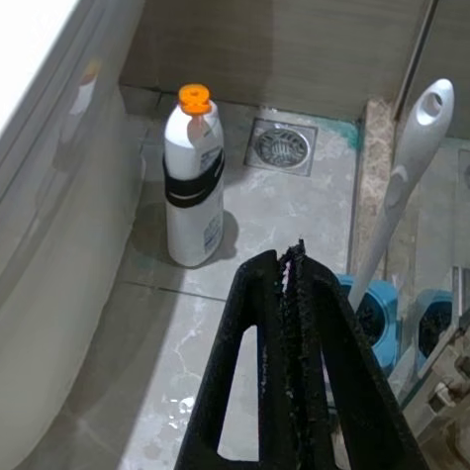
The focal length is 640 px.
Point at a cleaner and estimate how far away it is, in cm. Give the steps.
Pixel: (193, 180)
Edges: (163, 176), (223, 176)
Size in pixels = 223 − 163 = 60 px
Real size ≈ 6.8 cm
Distance from the camera = focal length × real size ÷ size in pixels = 640 × 6.8 ÷ 60 = 72.5 cm
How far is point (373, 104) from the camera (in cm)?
94.8
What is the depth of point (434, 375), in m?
0.485
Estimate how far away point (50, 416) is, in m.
0.723
